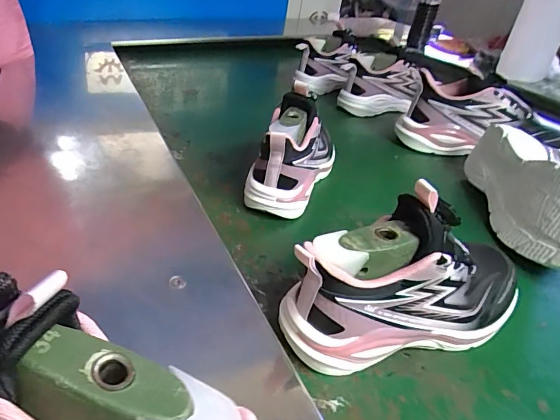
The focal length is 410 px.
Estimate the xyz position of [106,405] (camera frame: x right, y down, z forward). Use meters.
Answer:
(-0.064, 0.072, 0.147)

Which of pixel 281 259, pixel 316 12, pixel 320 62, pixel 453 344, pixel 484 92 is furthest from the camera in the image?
pixel 316 12

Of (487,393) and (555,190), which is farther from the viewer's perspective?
(555,190)

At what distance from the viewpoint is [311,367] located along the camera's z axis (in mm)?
341

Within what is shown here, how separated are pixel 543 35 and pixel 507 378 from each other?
745 mm

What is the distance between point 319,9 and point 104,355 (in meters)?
1.301

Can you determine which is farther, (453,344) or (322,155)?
(322,155)

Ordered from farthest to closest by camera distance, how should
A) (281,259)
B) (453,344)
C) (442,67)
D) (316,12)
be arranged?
(316,12) → (442,67) → (281,259) → (453,344)

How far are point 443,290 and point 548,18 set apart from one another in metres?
0.755

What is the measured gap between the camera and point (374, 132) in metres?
0.812

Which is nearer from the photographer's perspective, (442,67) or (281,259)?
(281,259)

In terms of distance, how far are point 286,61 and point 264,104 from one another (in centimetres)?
15.3

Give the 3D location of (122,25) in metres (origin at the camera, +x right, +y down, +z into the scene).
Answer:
(-0.455, -0.535, 1.091)

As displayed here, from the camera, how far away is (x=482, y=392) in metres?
0.362

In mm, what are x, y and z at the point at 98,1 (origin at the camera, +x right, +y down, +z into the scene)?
(-500, -576, 1026)

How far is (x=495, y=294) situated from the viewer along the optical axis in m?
0.397

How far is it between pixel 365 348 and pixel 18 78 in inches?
30.22

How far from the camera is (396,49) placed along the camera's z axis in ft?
2.525

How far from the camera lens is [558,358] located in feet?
1.334

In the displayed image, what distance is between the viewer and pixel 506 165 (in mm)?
542

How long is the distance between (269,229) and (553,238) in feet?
0.907

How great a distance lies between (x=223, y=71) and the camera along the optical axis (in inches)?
43.92

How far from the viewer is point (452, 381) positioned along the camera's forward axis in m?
0.365
